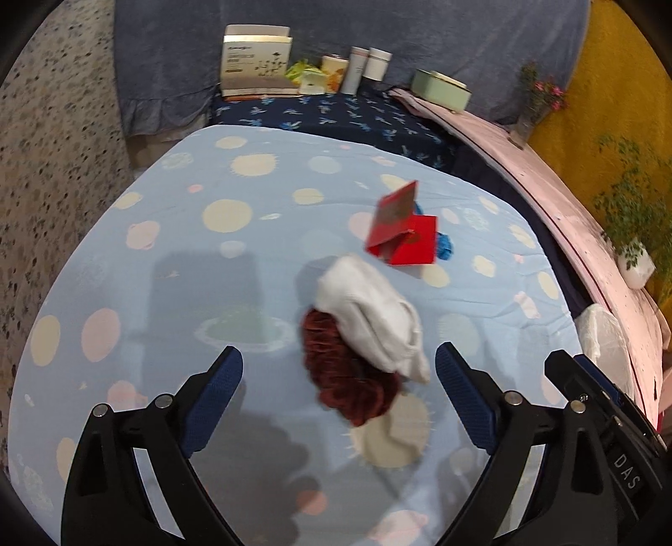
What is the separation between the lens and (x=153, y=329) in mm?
158

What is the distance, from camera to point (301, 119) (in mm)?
500

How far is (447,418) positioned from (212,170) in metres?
0.37

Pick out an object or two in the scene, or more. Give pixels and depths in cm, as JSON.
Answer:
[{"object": "white glove", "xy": [374, 315], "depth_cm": 15.1}, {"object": "white box", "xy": [256, 59], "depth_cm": 54.8}, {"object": "green box", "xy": [441, 90], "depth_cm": 67.7}, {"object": "light blue planet-print table", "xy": [235, 269], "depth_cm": 20.7}, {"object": "dark red crumpled wad", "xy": [348, 378], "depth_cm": 15.0}, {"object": "dark blue shelf", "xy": [336, 113], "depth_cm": 58.2}]

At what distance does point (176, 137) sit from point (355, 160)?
690 millimetres

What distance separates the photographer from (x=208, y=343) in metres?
0.17

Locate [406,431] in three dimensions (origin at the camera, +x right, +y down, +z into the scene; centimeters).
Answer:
(5.0, 11.4, 15.6)

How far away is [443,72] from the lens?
743mm

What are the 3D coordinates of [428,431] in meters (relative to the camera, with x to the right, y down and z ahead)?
(0.068, 0.118, 0.157)

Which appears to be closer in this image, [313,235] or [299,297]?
[299,297]

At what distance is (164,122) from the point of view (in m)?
0.56

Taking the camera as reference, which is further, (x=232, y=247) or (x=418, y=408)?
(x=232, y=247)

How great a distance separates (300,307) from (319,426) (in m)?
0.09

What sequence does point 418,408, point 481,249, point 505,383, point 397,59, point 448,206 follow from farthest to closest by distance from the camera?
point 397,59, point 448,206, point 481,249, point 505,383, point 418,408

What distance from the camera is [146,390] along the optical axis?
0.426 feet

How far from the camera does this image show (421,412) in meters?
0.17

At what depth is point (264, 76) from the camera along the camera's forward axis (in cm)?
59.6

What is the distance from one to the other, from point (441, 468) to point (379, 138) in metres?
0.66
